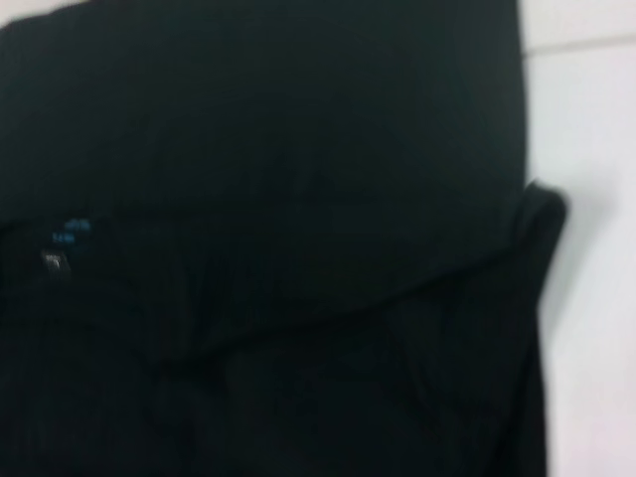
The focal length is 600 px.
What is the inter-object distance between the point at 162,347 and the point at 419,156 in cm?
16.9

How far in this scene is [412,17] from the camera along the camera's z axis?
0.358 metres

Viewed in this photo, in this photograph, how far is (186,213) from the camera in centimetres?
36.0

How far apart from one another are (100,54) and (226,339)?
27.6 cm

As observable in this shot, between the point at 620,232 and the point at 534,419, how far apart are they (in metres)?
0.088

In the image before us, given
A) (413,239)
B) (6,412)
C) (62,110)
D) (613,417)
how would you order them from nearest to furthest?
(613,417) < (413,239) < (6,412) < (62,110)

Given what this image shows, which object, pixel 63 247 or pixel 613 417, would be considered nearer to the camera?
pixel 613 417

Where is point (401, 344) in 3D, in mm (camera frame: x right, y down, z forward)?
(35, 47, 273)

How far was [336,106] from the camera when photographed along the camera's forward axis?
35.0 centimetres

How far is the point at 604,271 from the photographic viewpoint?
0.254 metres

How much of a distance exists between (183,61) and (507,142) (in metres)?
0.239

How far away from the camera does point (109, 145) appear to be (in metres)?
0.414

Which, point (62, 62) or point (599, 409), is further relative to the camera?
point (62, 62)

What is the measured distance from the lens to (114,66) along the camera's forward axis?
17.78 inches

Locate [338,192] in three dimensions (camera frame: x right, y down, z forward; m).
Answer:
(0.008, -0.026, 0.323)

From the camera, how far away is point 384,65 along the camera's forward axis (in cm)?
35.0

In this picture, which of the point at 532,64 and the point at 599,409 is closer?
the point at 599,409

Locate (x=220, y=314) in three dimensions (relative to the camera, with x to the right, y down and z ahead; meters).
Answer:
(-0.055, 0.039, 0.317)

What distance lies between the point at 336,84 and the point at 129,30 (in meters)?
0.200

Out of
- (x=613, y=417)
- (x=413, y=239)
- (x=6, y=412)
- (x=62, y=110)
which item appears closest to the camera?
(x=613, y=417)

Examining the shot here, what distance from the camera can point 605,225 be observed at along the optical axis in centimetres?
26.3

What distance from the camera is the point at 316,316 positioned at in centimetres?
29.6

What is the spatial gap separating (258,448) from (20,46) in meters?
0.419
